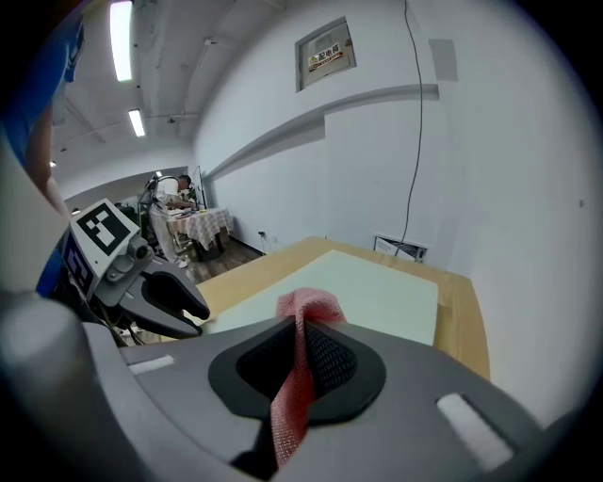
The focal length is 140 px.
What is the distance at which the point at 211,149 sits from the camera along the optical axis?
2.047 metres

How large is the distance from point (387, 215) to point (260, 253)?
1.856 metres

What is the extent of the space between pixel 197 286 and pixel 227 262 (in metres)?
1.900

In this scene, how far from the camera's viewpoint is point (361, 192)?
748 millimetres

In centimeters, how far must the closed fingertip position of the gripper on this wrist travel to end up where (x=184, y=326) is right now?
13.7

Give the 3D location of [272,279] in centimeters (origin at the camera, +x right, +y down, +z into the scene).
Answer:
(-7.8, 9.0, 35.7)

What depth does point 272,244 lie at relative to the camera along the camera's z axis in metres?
1.789

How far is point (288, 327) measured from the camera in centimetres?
8.9

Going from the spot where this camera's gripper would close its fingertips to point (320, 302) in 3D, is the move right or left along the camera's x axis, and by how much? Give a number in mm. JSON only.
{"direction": "right", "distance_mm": 21}

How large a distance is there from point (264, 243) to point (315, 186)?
1.163 meters

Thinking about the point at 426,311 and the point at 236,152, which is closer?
the point at 426,311

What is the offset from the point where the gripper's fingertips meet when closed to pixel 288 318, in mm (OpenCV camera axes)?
(-4, 3, -7)

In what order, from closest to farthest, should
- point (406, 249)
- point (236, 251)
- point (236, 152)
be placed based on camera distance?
point (406, 249)
point (236, 152)
point (236, 251)

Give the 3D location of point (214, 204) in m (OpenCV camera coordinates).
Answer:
(-2.184, -0.980, 3.103)

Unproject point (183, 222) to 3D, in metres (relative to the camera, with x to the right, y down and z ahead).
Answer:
(-1.608, -0.293, 1.566)

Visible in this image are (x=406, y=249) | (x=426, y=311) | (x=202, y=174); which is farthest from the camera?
(x=202, y=174)

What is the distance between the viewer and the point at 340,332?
74mm

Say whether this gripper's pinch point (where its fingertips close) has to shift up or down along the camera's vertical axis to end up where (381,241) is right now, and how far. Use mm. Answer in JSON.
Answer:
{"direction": "up", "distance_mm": 70}

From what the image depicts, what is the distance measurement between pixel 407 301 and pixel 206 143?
3.566 metres

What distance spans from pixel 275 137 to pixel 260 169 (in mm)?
433

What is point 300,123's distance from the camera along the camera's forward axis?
0.887m

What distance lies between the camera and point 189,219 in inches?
61.79

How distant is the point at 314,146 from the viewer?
0.948 metres

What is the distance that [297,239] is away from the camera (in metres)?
1.437

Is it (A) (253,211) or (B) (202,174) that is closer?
(A) (253,211)

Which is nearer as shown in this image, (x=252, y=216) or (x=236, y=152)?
(x=236, y=152)

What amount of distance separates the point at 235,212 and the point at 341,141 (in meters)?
2.143
